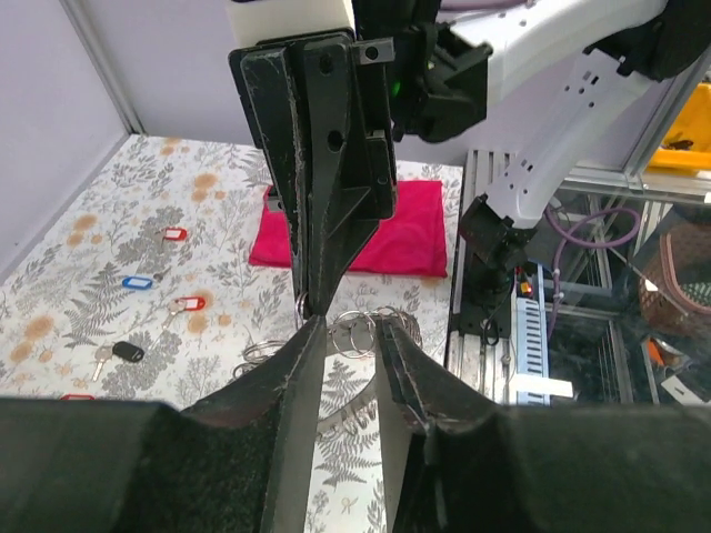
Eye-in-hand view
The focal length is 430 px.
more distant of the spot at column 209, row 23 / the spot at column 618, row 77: the spot at column 209, row 23
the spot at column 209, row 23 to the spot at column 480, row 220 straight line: 59.6 cm
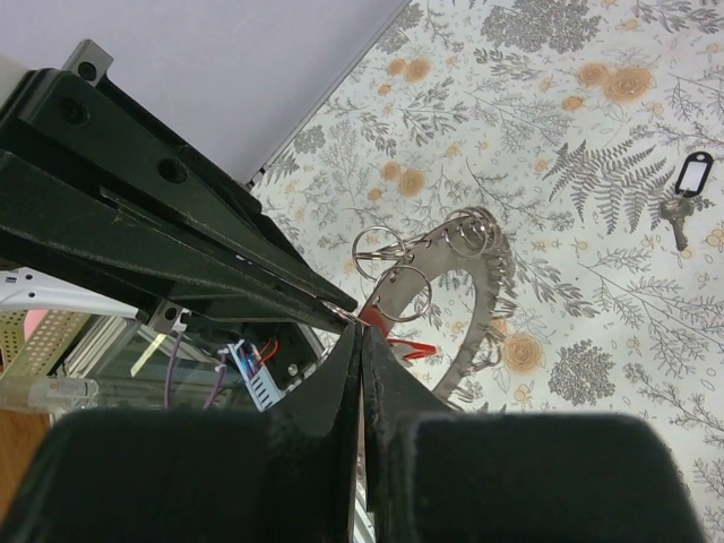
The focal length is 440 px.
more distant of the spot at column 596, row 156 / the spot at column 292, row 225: the spot at column 292, row 225
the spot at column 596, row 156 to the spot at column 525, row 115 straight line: 10.3 cm
